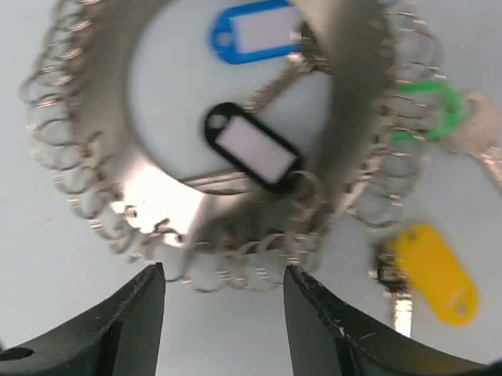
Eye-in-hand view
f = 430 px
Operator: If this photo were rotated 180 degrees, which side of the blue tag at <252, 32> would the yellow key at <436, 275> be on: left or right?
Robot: left
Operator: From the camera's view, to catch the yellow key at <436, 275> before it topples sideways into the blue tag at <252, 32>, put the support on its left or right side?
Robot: left
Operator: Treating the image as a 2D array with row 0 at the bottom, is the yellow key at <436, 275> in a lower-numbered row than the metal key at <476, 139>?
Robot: yes
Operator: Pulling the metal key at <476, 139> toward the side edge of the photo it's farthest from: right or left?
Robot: left
